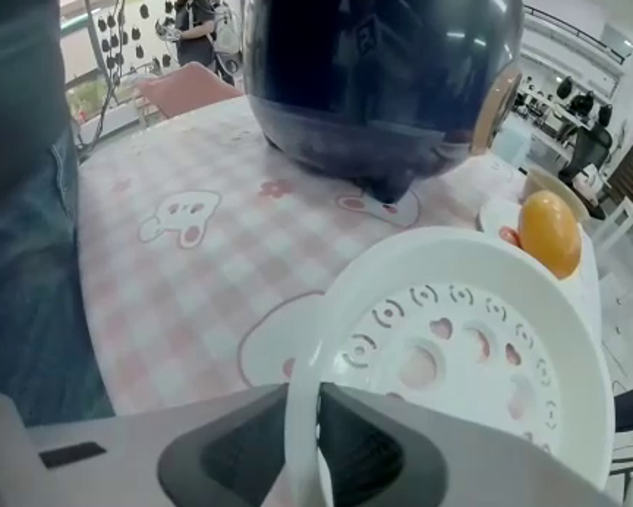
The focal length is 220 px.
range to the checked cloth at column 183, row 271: 0.162 m
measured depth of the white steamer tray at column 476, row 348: 0.135 m
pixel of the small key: not visible
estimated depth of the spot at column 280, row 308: 0.147 m
